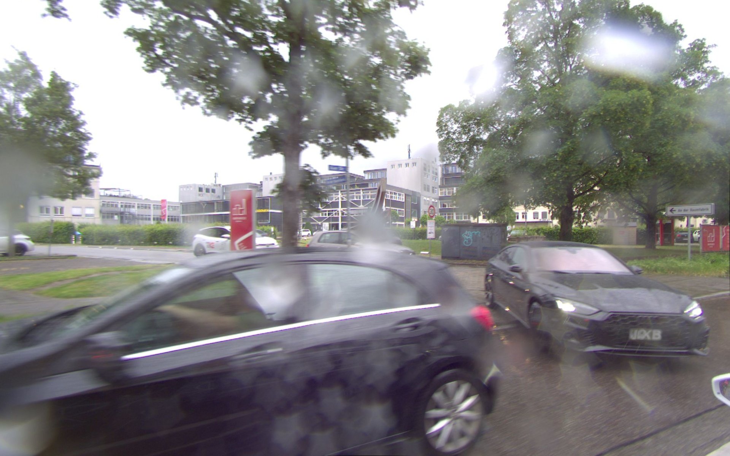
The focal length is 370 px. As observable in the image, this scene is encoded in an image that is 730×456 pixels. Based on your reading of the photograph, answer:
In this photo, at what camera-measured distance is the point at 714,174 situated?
1410 cm

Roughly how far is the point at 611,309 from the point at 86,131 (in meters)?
22.3

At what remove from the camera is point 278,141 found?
664 cm

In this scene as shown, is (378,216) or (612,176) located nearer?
(612,176)

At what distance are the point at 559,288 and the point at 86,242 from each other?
181 feet

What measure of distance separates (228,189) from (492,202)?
532 inches

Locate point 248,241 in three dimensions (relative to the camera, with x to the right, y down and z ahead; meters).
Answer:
(-3.75, 0.31, 11.77)

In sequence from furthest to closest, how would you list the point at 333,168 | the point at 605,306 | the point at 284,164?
the point at 333,168
the point at 284,164
the point at 605,306

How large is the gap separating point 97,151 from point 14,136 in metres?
4.15

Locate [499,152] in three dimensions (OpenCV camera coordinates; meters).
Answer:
(6.11, -3.50, 17.41)

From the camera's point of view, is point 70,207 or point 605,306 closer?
point 605,306

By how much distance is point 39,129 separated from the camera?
1596 centimetres

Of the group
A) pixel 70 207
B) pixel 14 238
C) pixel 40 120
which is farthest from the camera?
pixel 70 207

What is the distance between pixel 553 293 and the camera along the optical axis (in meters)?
4.72

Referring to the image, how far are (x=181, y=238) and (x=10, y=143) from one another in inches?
766

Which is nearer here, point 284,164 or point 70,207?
point 284,164

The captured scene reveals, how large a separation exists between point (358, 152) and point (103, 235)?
152 feet

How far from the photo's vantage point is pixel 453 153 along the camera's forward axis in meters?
25.4

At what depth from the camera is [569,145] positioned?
602 inches

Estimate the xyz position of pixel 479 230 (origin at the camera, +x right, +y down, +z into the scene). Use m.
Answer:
(5.32, 0.00, 17.88)

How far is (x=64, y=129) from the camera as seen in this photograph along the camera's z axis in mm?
16850

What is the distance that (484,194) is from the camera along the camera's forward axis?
17866mm

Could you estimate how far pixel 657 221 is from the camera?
15.4m
